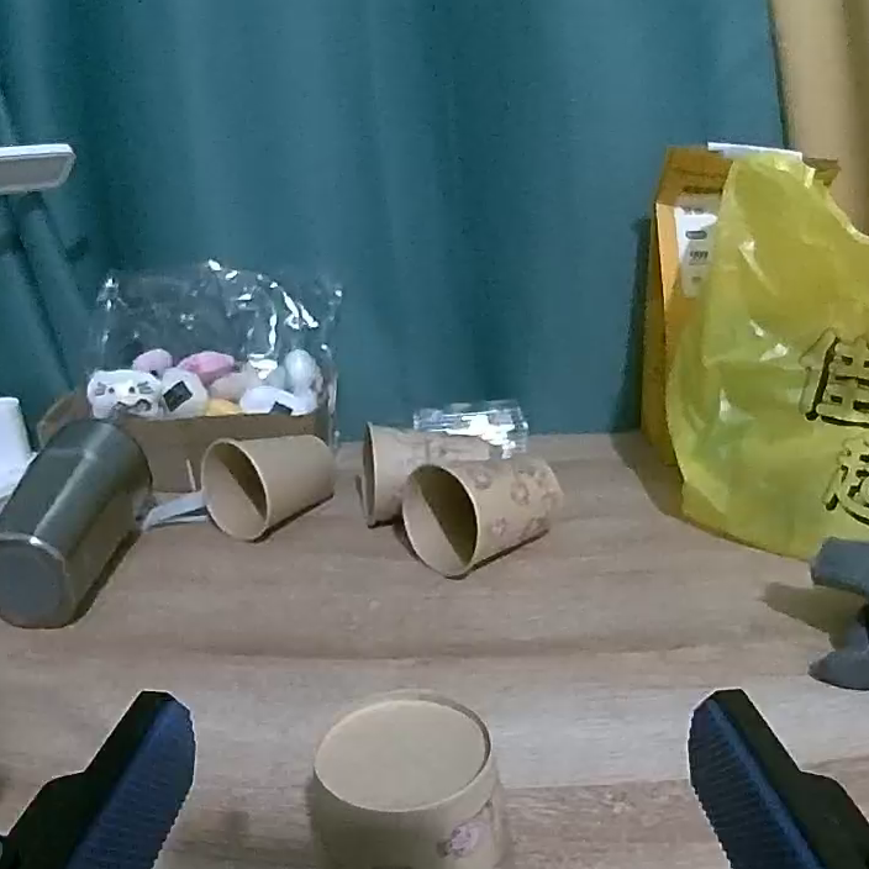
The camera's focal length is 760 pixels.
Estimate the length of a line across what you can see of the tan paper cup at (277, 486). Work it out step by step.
Real size ≈ 9.9 cm
Edge pixels: (203, 491), (333, 484)
Size in the image = √((333 - 203)² + (491 - 484)²) = 130 px
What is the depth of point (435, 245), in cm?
64.3
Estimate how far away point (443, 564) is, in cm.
49.6
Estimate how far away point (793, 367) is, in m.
0.472
